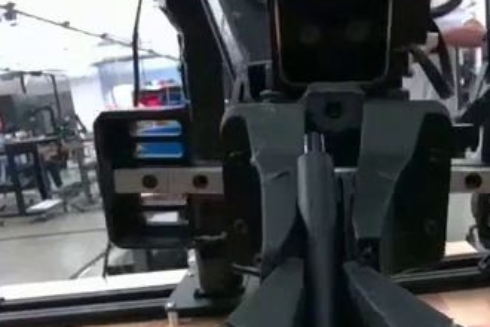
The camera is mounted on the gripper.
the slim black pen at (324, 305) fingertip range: 1.2 centimeters
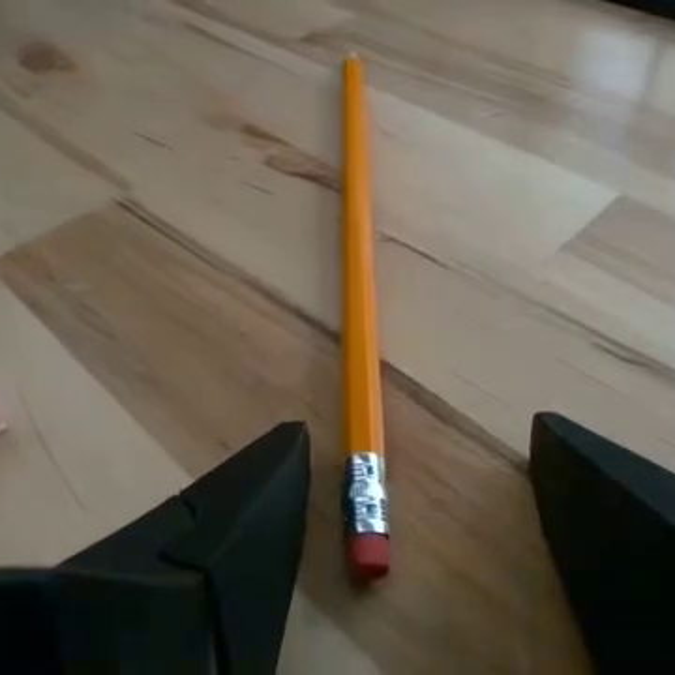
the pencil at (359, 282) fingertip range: 3.7 centimeters
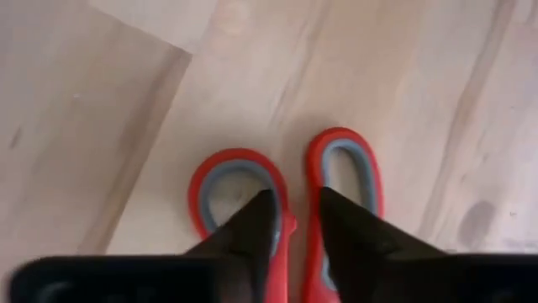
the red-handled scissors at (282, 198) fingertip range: 1.7 centimeters
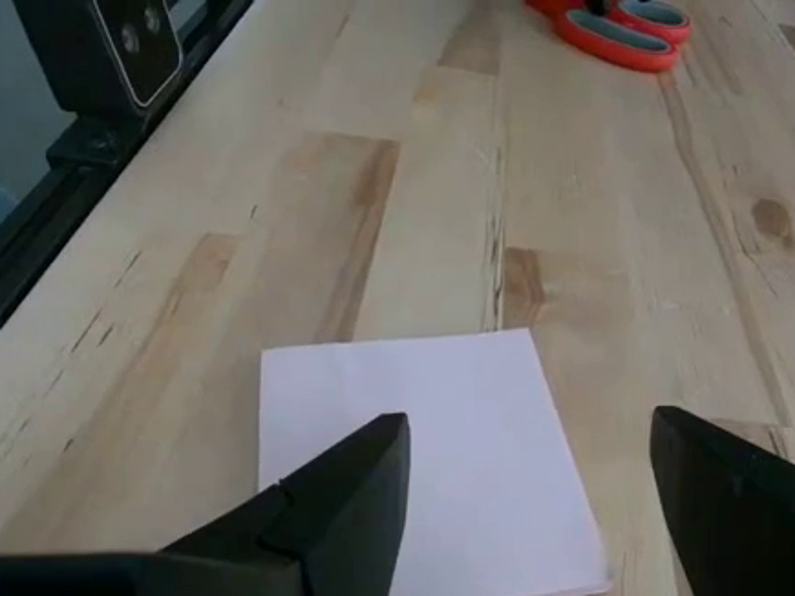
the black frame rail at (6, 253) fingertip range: 17.2 centimeters
